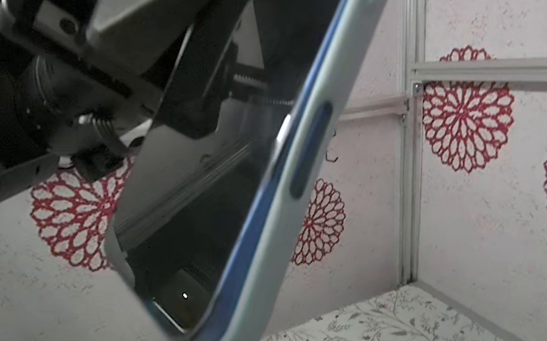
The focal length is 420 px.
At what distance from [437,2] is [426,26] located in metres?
0.044

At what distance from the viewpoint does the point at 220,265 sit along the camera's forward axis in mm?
94

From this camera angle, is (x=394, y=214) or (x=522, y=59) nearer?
(x=522, y=59)

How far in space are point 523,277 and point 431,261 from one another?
0.216 metres

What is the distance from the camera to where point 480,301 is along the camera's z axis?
2.522 ft

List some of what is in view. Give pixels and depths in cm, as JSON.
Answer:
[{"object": "pale phone case", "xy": [342, 80], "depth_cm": 9.6}]

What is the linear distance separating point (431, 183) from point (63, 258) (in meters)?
0.700

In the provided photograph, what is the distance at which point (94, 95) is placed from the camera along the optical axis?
191mm

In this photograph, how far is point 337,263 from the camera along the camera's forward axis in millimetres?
877

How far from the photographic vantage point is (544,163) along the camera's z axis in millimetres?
633

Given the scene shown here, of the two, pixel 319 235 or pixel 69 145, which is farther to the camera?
pixel 319 235

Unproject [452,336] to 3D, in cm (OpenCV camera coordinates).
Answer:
(31.6, 27.5, 69.4)

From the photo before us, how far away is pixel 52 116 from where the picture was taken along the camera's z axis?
0.722ft

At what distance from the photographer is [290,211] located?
94 millimetres

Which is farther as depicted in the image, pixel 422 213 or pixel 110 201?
pixel 422 213

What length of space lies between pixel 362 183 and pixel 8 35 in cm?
77.0

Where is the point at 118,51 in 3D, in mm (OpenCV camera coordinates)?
(-54, -38, 153)

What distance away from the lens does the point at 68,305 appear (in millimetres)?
676
